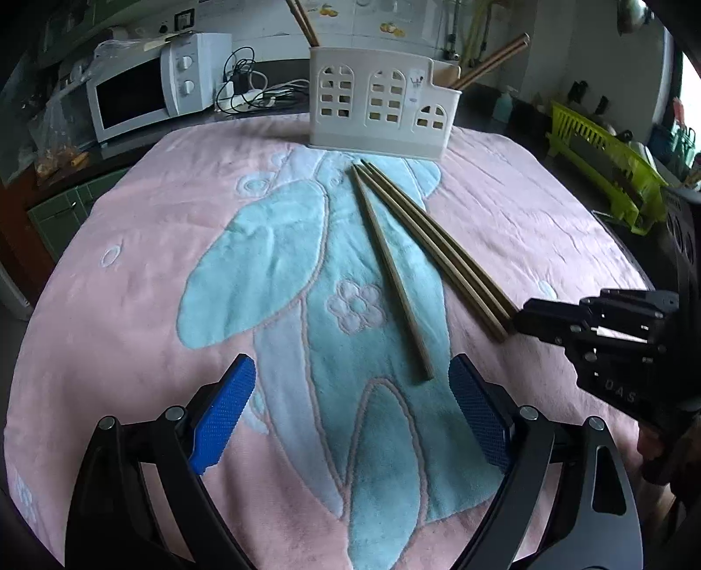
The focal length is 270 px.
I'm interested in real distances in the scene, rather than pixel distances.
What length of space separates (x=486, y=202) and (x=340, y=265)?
196 millimetres

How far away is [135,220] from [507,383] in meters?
0.35

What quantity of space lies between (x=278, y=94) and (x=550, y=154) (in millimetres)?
866

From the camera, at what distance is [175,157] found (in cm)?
31.1

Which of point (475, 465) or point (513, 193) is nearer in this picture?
point (475, 465)

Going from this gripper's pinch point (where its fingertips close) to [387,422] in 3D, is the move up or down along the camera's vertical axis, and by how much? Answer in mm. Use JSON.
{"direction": "down", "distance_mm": 36}

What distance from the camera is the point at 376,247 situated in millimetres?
203

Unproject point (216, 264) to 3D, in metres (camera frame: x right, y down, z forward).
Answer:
(-0.100, -0.014, 0.180)

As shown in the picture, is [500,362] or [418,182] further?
[418,182]

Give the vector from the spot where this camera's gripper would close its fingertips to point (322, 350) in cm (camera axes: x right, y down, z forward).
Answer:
(-1.7, 0.3, 1.7)

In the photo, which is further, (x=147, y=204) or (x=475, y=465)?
(x=147, y=204)

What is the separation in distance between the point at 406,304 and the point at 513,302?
0.09 m

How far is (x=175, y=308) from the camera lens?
15.2cm

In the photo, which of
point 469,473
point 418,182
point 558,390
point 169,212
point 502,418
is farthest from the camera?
point 418,182

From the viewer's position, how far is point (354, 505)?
9.5 cm

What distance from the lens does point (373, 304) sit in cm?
17.2

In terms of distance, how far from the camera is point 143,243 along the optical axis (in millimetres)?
188

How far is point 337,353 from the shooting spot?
0.485 ft

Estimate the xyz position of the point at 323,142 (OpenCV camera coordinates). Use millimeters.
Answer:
(-39, -186, 322)

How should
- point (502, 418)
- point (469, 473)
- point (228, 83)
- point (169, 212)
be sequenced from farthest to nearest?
point (228, 83) > point (169, 212) > point (469, 473) > point (502, 418)

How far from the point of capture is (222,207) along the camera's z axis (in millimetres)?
225

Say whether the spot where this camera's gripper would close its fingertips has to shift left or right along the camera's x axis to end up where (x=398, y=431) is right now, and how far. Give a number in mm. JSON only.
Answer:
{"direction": "right", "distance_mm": 23}

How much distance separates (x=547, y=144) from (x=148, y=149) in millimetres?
1144

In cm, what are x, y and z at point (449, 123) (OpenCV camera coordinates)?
(12.7, -21.0, 29.6)

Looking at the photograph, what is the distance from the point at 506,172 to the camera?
35.0 cm

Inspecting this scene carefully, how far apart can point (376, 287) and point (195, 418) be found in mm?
137

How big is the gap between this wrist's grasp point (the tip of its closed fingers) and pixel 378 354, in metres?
0.02
